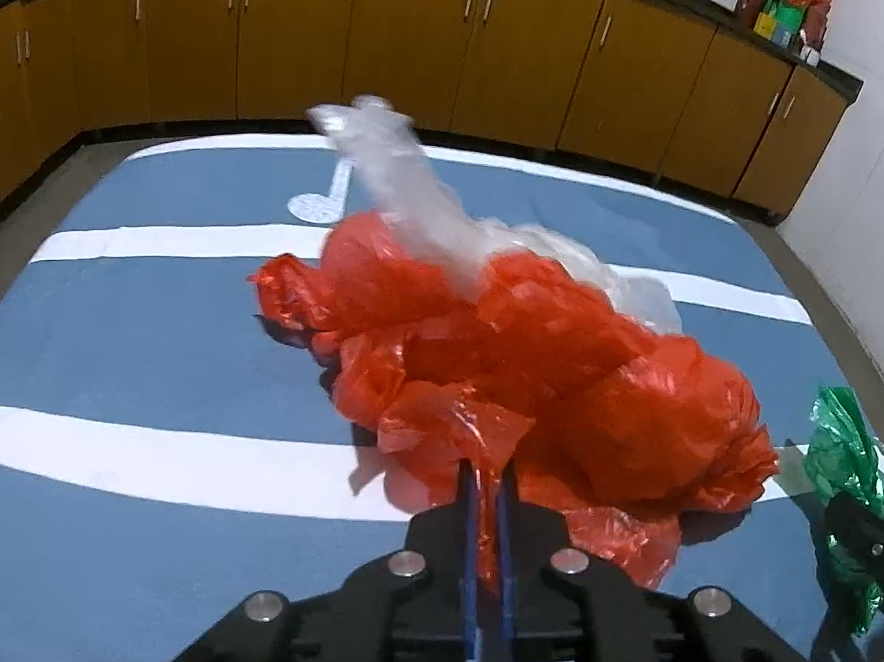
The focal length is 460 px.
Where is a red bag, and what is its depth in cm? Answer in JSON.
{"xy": [623, 427], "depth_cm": 11.9}
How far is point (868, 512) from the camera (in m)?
0.14
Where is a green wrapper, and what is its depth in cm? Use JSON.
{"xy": [845, 454], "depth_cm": 15.7}
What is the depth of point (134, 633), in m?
0.09
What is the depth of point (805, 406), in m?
0.23
